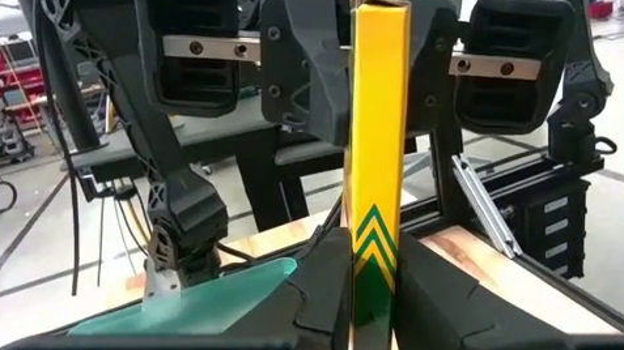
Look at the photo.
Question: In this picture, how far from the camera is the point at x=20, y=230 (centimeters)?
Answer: That's 320.5 cm.

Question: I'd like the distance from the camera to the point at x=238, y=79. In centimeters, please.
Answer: 20.6 cm from the camera.

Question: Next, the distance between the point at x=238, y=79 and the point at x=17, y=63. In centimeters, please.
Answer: It's about 489.1 cm.

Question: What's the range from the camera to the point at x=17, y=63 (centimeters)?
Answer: I'd estimate 410.6 cm.

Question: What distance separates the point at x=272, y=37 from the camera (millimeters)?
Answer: I'd say 173 mm.

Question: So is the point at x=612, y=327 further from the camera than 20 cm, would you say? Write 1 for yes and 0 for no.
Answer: 1

